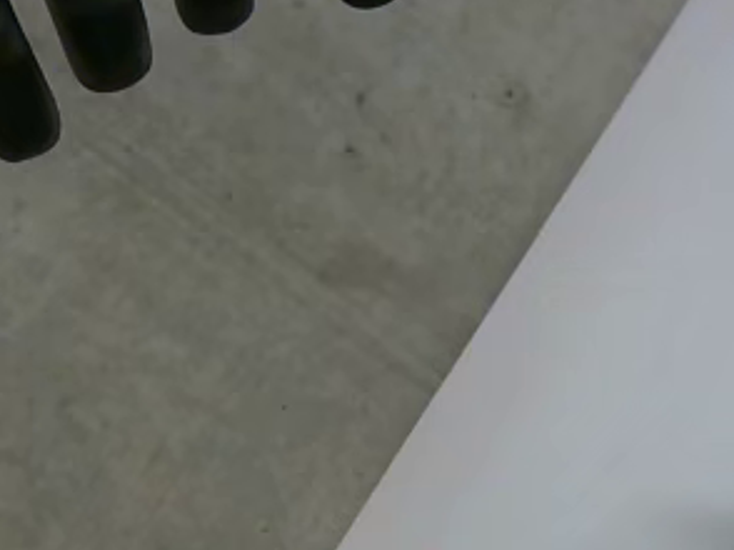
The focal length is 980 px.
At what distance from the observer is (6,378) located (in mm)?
644

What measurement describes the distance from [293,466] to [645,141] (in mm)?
328

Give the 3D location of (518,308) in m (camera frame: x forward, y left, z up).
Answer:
(0.676, -0.105, -0.024)

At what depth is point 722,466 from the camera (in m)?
0.343

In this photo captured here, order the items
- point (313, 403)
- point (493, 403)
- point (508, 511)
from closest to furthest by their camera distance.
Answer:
point (508, 511), point (493, 403), point (313, 403)

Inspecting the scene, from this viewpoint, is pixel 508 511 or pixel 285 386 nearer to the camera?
pixel 508 511

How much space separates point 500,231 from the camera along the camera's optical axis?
74.6cm

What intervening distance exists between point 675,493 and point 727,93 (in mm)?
307

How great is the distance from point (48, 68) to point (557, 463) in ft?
1.422

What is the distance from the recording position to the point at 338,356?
2.309 feet

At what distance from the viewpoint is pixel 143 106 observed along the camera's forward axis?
2.251 ft

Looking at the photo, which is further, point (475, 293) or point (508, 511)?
point (475, 293)

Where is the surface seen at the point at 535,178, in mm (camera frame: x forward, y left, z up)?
(757, -130, 73)

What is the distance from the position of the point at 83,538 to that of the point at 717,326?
44.0 cm

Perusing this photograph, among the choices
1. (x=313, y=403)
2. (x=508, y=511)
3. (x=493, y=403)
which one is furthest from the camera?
(x=313, y=403)

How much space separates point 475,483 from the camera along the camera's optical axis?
0.531 metres

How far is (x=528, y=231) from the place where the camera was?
0.751m

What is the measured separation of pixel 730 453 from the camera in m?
0.343

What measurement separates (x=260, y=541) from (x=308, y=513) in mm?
38

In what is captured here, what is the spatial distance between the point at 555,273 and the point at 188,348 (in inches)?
10.01

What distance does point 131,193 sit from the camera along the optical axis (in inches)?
26.68

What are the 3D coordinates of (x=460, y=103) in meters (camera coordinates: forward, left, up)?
(0.747, -0.071, 0.127)

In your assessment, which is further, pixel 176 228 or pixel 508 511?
pixel 176 228
